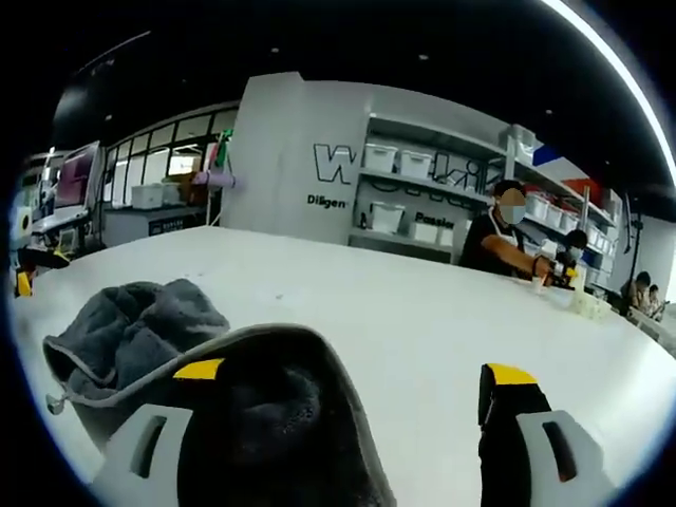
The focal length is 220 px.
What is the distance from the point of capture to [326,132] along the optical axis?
232.3 centimetres

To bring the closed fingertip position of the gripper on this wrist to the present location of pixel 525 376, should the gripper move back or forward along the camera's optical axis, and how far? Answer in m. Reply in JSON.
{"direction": "back", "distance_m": 0.055}

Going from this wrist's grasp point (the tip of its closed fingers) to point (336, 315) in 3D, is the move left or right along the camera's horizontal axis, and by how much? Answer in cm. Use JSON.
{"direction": "left", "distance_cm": 3.5}

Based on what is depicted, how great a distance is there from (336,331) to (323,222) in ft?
7.82

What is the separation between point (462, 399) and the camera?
7.84 inches

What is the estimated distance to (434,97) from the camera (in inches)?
83.07

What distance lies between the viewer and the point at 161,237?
25.07 inches

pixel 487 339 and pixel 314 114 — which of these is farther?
pixel 314 114

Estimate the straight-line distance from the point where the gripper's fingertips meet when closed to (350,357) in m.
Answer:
0.15

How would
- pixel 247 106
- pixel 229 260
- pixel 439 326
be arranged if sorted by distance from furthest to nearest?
pixel 247 106, pixel 229 260, pixel 439 326

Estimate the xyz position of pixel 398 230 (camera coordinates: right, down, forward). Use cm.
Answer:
(55.9, -39.5, 255.6)

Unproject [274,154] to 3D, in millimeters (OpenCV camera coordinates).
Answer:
(-917, -1314, 2330)

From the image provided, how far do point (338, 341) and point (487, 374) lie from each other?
0.23 metres

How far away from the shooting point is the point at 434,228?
2028 millimetres

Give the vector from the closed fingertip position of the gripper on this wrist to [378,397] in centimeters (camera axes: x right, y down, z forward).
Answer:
(1.8, 8.4, 7.5)

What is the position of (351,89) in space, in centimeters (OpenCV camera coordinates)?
(0.3, -218.7, 215.7)

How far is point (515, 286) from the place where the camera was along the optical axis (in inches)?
29.64

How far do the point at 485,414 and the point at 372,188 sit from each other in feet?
8.45

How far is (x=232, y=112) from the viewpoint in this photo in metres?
2.70

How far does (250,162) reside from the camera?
2310 mm

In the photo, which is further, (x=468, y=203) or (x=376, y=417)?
(x=468, y=203)

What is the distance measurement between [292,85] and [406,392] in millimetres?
3133

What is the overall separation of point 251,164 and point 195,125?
2170mm

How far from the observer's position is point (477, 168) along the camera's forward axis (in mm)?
2289

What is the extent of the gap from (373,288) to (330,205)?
7.193 ft

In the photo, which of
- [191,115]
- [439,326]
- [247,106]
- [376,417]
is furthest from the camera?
[191,115]

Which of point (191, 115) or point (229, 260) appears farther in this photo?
point (191, 115)
